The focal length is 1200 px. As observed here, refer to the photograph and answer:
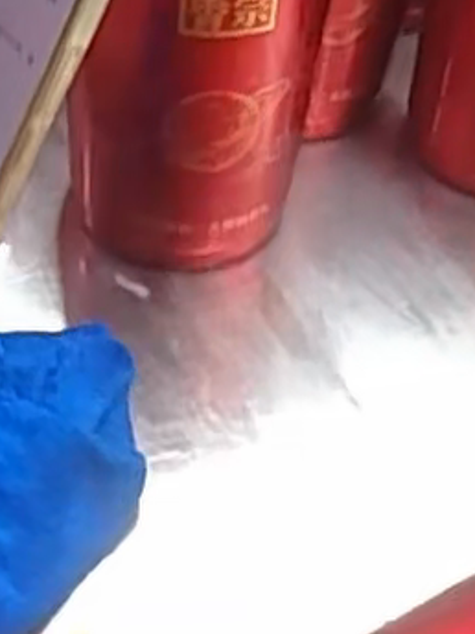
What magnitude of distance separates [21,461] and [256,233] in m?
0.125

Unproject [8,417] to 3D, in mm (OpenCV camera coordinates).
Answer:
(-64, 28, 335)

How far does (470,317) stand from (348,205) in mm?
67

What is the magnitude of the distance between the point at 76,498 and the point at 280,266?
4.96 inches

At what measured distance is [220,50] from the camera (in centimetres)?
34.4

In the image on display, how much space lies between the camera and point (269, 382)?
0.380 metres

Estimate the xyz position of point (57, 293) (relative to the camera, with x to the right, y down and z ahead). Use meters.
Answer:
(-0.065, -0.008, 0.434)

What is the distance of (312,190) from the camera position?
0.453 metres

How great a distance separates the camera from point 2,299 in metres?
0.414

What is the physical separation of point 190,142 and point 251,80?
2.8cm

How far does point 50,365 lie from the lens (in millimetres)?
346

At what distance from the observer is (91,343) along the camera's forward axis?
1.165ft

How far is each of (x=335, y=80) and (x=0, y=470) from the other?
20.2cm

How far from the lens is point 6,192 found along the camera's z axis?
1.089 feet

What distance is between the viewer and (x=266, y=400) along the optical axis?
1.230 ft

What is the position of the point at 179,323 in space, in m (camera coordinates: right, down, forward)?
(-0.019, 0.002, 0.396)

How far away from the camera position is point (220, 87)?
1.158 feet

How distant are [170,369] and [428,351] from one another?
3.28 inches
